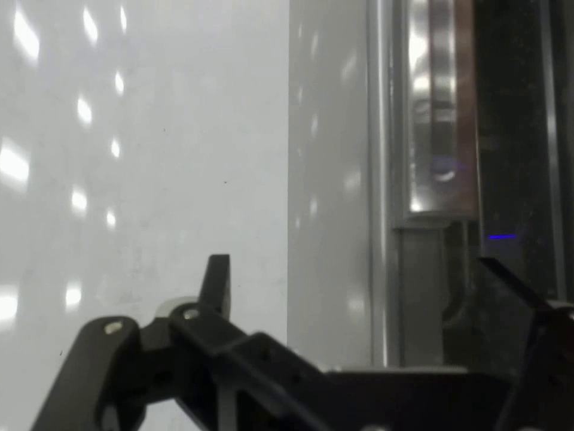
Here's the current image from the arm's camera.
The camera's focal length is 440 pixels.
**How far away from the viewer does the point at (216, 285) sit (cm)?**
13.0

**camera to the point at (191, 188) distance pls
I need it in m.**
0.644

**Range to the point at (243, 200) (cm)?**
65.7

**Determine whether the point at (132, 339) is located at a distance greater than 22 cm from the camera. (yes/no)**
no

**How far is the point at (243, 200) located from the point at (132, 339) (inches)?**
22.0

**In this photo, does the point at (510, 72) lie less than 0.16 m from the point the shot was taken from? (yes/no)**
no

